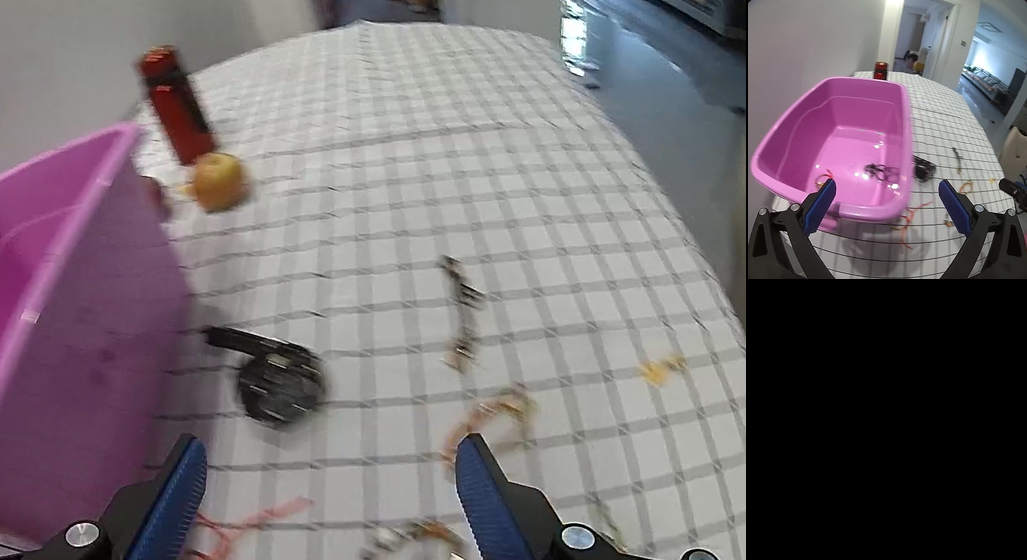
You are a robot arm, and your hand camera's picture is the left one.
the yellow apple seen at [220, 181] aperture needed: 71 millimeters
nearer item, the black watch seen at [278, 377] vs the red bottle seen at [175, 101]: the black watch
